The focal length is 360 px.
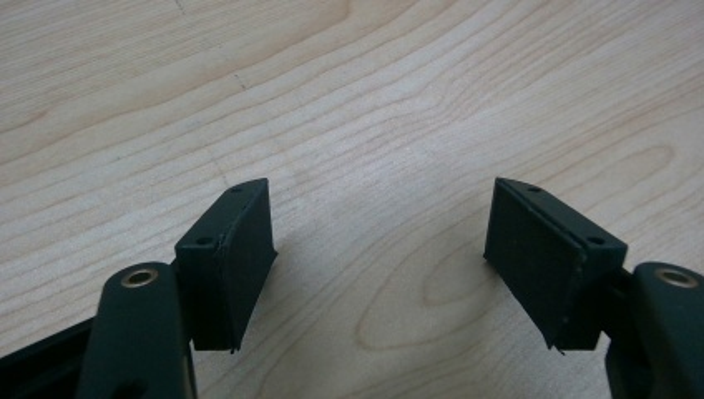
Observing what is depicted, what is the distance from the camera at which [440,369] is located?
9.1 centimetres

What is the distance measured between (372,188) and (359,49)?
0.217 ft

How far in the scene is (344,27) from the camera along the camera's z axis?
6.06 inches

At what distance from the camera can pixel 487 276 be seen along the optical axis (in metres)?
0.10

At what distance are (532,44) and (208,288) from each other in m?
0.15

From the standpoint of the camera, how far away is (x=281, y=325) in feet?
0.32

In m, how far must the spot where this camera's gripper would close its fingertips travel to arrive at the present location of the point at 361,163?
0.02

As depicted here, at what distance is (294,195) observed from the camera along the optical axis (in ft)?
0.38

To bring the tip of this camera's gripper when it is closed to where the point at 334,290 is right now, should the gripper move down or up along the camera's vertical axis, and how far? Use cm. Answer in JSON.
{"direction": "down", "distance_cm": 1.9}

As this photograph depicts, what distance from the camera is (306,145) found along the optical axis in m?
0.12

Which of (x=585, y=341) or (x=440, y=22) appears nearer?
(x=585, y=341)

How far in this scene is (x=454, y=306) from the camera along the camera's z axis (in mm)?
98

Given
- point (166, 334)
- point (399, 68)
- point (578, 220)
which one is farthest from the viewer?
point (399, 68)

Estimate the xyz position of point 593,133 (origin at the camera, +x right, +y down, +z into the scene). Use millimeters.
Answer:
(86, -23, 127)

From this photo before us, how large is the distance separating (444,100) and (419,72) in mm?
17

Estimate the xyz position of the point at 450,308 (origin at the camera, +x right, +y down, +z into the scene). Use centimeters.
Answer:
(2.7, 3.0, 9.8)

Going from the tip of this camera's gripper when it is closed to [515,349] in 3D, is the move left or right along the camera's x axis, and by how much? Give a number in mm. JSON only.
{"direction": "right", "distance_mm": 32}

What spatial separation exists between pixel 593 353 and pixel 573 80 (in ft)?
0.33

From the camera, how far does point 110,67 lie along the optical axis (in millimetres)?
142

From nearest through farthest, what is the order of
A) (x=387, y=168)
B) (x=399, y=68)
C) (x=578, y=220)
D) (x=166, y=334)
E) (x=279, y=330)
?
1. (x=166, y=334)
2. (x=578, y=220)
3. (x=279, y=330)
4. (x=387, y=168)
5. (x=399, y=68)

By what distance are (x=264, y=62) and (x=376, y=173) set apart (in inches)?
2.66

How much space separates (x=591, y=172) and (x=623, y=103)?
0.122ft

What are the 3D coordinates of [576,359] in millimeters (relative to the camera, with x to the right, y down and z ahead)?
(58, 41, 92)

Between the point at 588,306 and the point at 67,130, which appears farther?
the point at 67,130

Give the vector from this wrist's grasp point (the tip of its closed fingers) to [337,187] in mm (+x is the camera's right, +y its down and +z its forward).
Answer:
(-15, -10, 4)

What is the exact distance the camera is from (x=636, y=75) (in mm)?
140

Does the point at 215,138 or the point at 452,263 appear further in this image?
the point at 215,138
